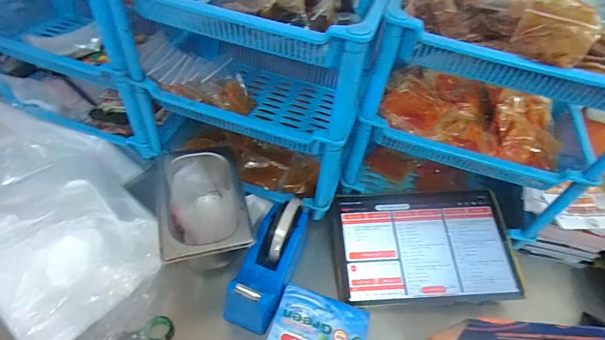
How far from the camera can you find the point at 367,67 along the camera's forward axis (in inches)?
16.18

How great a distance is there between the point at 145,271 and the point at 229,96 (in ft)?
0.861

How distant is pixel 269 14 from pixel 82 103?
0.463 metres

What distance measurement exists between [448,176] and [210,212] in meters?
0.422

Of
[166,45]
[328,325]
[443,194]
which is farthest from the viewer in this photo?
[443,194]

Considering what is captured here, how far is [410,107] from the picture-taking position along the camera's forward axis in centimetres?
50.3

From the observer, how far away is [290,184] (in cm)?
61.0

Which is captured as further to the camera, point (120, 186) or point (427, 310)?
point (120, 186)

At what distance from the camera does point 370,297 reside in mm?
487

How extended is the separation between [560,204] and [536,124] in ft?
0.381

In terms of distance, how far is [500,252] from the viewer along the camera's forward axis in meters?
0.512

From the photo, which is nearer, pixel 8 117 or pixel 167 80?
pixel 167 80

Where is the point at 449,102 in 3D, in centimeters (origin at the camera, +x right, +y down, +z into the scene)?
(20.7, -9.5, 50.2)

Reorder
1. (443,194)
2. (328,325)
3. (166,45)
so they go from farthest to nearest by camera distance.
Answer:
(443,194) → (166,45) → (328,325)

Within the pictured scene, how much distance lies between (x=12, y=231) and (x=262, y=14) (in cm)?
41.8

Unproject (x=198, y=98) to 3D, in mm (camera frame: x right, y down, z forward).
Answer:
(-142, -98, 490)

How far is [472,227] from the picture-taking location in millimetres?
529

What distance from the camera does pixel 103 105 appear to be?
2.151ft

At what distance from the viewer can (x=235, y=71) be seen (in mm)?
517

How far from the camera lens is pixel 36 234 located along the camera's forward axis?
17.78 inches

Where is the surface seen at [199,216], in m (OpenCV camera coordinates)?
(-0.154, 0.069, 0.533)

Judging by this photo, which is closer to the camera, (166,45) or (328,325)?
(328,325)

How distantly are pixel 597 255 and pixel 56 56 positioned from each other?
858mm
